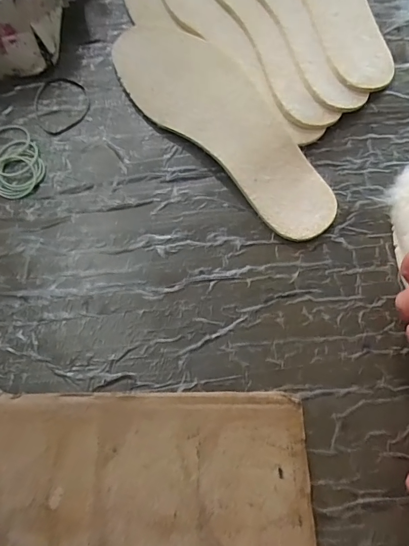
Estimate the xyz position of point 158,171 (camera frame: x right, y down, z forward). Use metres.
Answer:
(-0.043, -0.094, 0.378)

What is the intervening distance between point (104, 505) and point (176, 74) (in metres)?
0.371

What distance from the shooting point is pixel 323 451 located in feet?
0.999

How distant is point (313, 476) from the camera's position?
0.300 m

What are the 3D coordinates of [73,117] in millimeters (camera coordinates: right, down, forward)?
(-127, -151, 394)

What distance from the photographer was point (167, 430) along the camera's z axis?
29.7cm

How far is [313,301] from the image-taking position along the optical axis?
0.340 metres

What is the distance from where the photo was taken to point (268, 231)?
35.9 cm

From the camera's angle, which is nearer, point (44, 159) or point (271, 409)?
point (271, 409)

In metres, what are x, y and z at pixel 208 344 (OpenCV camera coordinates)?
(0.004, 0.058, 0.330)

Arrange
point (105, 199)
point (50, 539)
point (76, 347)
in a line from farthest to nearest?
point (105, 199)
point (76, 347)
point (50, 539)

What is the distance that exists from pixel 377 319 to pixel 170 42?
12.93 inches

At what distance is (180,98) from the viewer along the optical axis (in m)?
0.384

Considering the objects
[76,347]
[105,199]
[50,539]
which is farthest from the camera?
[105,199]

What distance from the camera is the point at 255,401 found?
30.9cm

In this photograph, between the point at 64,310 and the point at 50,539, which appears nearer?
the point at 50,539

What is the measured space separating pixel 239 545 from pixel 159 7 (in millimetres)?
481

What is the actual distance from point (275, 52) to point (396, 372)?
1.024ft

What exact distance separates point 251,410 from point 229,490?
0.057m

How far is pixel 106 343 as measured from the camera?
1.091ft

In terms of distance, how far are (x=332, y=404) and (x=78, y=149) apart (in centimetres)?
31.8

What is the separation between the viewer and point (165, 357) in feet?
1.077

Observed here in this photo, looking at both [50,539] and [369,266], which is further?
[369,266]
